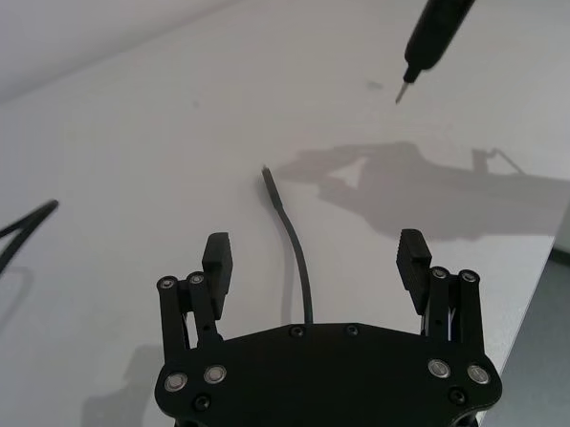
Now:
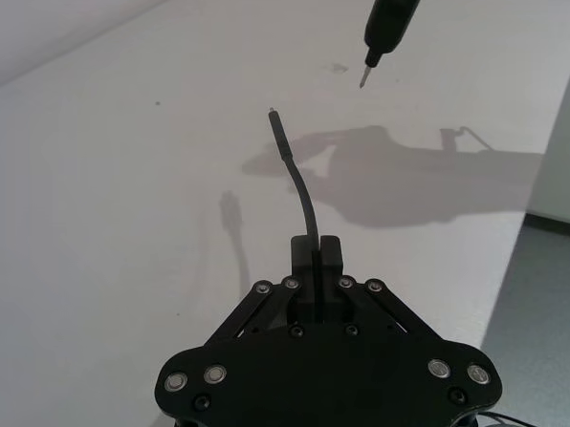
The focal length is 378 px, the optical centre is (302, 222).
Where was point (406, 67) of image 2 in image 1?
[442, 88]
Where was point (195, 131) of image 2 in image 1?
[233, 134]
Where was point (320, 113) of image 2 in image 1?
[355, 126]
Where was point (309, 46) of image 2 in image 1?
[347, 62]
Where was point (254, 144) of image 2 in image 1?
[289, 151]
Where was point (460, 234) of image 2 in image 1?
[487, 253]
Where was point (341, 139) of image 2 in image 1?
[374, 153]
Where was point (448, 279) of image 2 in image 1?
hidden
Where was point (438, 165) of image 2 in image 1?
[468, 184]
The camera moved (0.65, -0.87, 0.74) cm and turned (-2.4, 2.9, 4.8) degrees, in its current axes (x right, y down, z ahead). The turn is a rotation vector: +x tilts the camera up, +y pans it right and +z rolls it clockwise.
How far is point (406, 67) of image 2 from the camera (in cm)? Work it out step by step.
Match in image 1: (442, 88)
Lens distortion: small
Without the rotation = (442, 88) rotated by (2.4, -2.9, -4.8) degrees = (410, 62)
Parallax in y = 62 - 67 = -5 px, too small to triangulate
Estimated depth ≈ 40.9 cm
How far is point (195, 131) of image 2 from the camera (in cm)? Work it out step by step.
Match in image 1: (233, 134)
Lens distortion: small
Without the rotation = (233, 134) rotated by (2.4, -2.9, -4.8) degrees = (204, 123)
Parallax in x = 204 - 195 = 9 px, too small to triangulate
Estimated depth ≈ 34.9 cm
